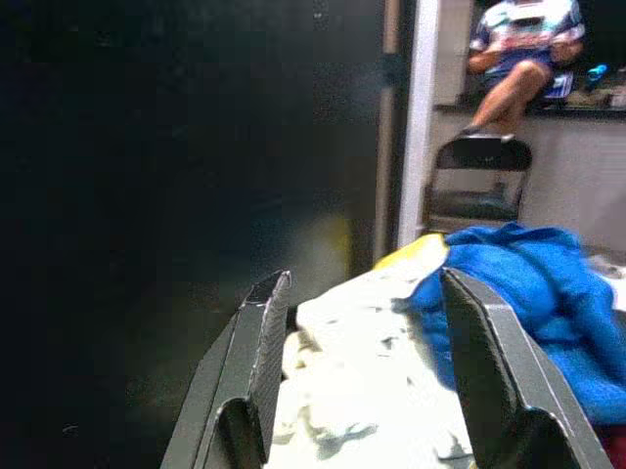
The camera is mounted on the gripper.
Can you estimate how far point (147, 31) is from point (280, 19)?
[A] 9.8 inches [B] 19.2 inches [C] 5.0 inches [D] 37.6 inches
[C]

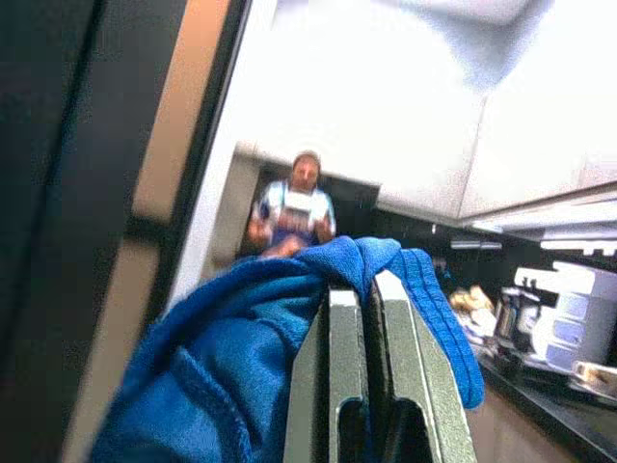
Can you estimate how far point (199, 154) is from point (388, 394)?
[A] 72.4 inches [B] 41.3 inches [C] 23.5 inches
[B]

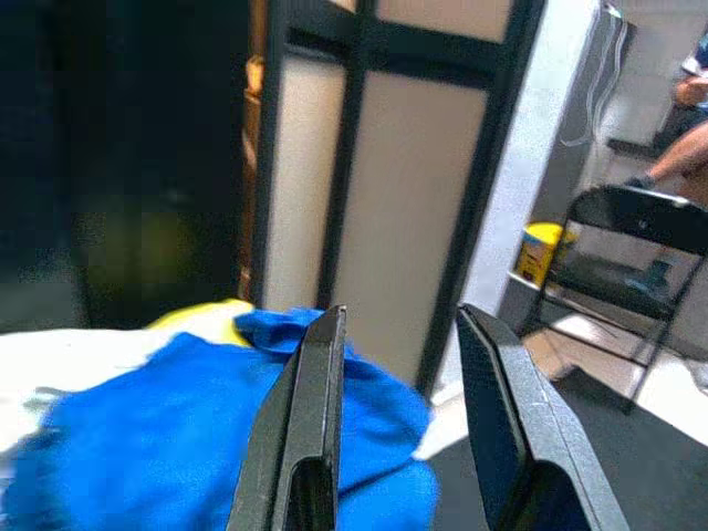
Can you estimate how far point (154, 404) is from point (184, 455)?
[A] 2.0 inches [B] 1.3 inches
[B]

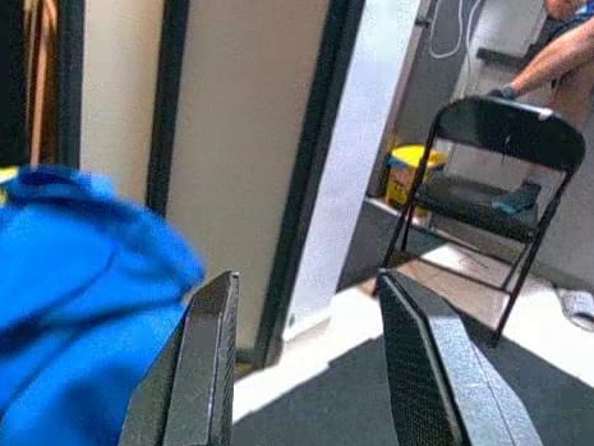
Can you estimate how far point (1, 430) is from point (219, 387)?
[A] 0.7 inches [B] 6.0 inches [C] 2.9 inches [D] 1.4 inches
[B]

